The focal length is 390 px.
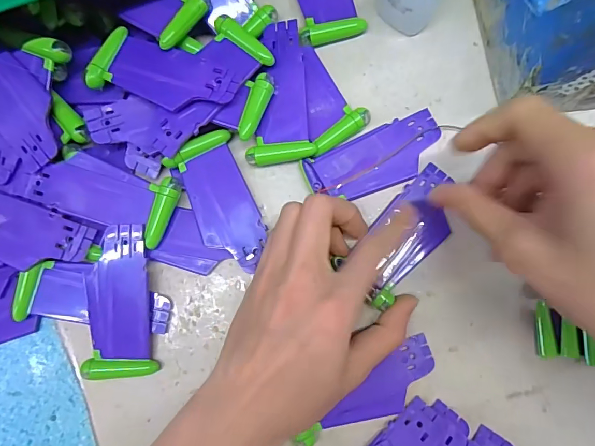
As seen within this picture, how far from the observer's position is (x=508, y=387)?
230 millimetres

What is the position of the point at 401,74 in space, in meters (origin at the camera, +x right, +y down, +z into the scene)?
(0.068, -0.098, 0.258)

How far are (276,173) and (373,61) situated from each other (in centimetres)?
9.9

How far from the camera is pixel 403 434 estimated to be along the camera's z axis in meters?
0.22

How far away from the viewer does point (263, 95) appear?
0.784 ft

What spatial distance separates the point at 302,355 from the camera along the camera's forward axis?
190 millimetres

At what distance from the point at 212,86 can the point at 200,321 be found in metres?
0.14

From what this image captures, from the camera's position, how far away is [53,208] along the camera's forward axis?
234 millimetres

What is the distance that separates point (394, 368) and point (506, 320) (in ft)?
0.24

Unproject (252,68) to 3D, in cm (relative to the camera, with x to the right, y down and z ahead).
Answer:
(-2.7, -9.4, 23.8)

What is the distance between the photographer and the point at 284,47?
25.0 cm

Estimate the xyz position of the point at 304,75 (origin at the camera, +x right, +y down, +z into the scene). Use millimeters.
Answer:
(5, -94, 249)

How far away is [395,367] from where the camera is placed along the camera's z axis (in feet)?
0.76

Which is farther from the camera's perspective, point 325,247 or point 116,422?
point 116,422

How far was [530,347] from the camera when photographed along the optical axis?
0.757 feet

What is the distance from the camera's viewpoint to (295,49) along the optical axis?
25.0cm

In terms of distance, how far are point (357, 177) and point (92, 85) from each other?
169mm

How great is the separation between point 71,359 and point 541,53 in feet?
1.05

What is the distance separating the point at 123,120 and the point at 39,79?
0.05 metres

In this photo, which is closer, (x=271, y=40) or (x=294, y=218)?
(x=294, y=218)
